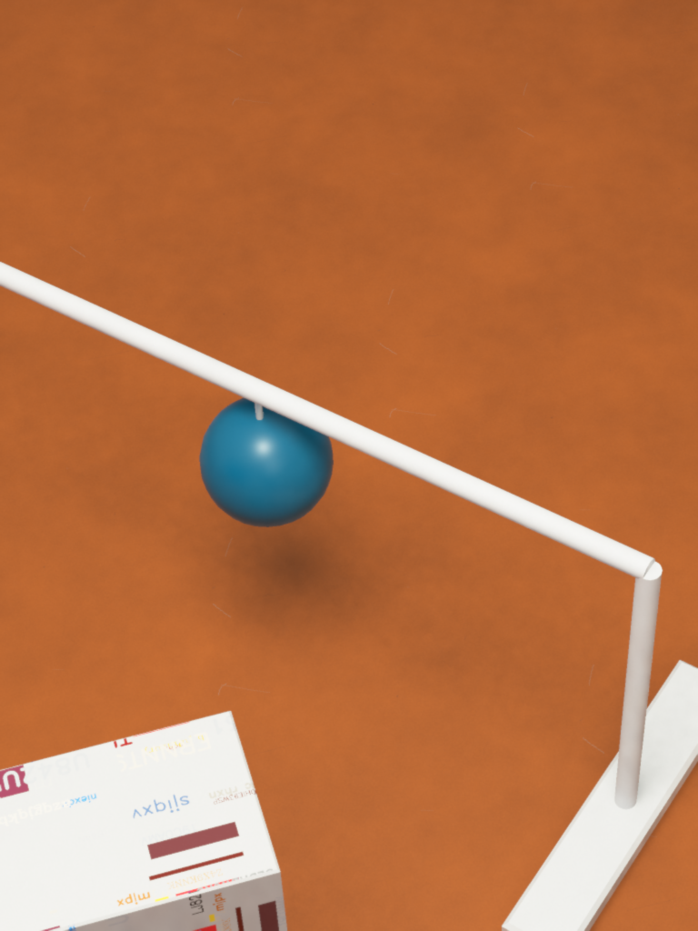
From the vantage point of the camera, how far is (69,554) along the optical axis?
3.517 feet

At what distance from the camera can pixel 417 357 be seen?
1.150 m

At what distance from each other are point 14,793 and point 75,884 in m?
0.040

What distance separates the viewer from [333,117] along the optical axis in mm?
1279

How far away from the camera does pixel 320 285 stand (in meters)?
1.188

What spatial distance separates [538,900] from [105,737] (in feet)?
0.697

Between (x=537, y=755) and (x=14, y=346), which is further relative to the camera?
(x=14, y=346)

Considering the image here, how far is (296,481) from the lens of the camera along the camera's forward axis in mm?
914

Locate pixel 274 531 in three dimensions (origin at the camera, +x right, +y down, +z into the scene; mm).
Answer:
(-37, 32, 1076)

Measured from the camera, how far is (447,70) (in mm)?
1304

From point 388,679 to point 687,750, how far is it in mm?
141

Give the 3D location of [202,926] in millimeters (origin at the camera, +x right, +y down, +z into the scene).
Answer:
(-46, 145, 695)

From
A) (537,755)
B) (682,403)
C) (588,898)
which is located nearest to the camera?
(588,898)

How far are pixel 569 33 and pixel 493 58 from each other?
51mm

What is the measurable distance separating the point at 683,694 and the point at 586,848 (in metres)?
0.093

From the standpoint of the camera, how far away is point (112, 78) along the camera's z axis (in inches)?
51.60

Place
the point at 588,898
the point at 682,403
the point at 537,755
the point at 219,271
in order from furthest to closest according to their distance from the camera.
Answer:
the point at 219,271
the point at 682,403
the point at 537,755
the point at 588,898

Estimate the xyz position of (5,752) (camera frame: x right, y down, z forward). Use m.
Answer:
(-0.155, 0.129, 0.997)

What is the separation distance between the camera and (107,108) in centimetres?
129.3

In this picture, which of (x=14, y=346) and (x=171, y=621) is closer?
(x=171, y=621)

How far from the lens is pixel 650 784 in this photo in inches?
37.76

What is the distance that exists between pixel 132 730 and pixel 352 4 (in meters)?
0.540

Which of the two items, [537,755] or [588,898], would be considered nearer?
[588,898]
